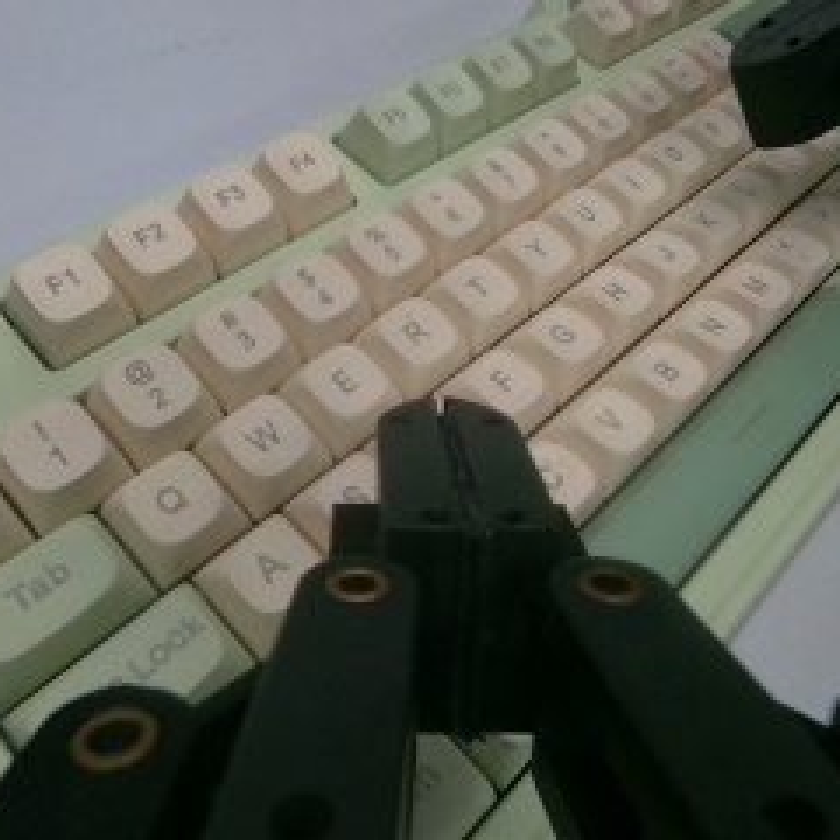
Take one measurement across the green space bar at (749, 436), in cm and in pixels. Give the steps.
Actual size ≈ 1.7 cm
Edge pixels: (713, 401), (778, 464)
Size in the image = √((778 − 713)² + (464 − 401)²) = 91 px
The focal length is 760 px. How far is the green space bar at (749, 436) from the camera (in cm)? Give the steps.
Depth = focal length × actual size / size in the image = 760 × 1.7 / 91 = 14.2 cm
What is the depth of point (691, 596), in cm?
13.0
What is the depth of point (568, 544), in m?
0.074
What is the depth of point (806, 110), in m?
0.159
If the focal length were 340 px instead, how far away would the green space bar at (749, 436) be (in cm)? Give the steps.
Depth = focal length × actual size / size in the image = 340 × 1.7 / 91 = 6.4 cm
